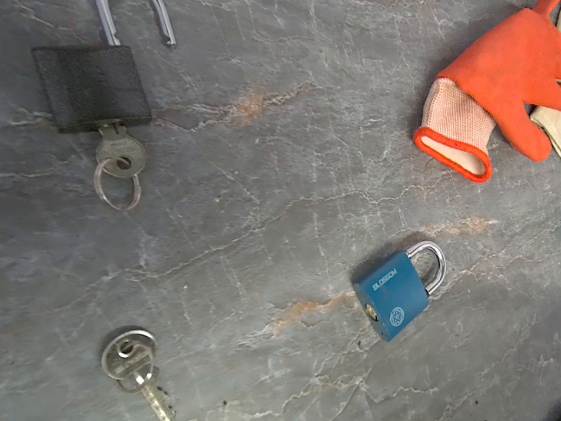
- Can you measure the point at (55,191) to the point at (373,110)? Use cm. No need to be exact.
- 16 centimeters
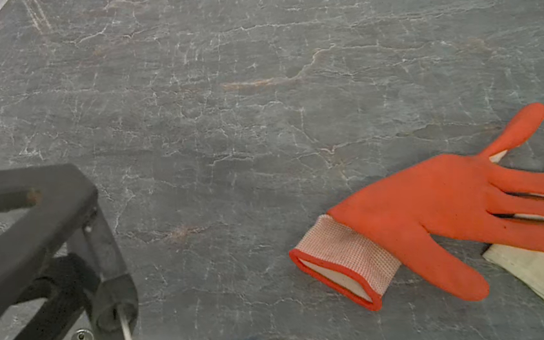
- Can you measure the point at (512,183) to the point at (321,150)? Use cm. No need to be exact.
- 13 centimeters
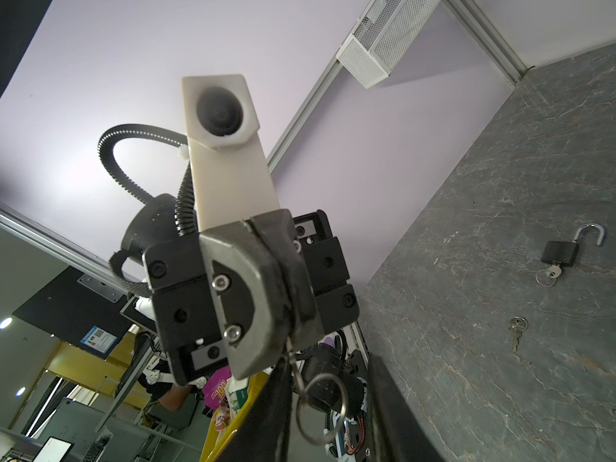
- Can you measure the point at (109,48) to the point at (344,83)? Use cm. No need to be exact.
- 53 centimeters
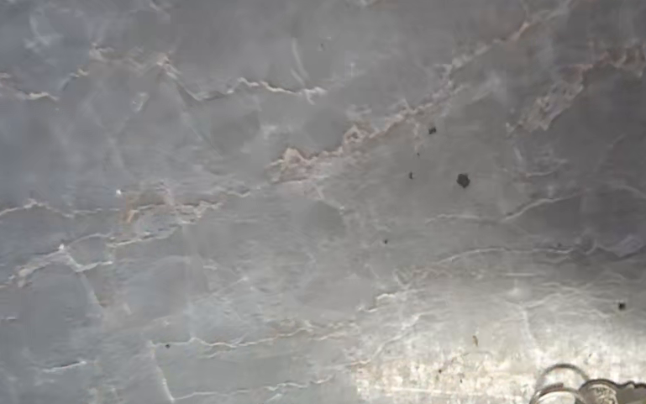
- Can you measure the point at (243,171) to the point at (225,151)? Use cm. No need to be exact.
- 1 centimeter
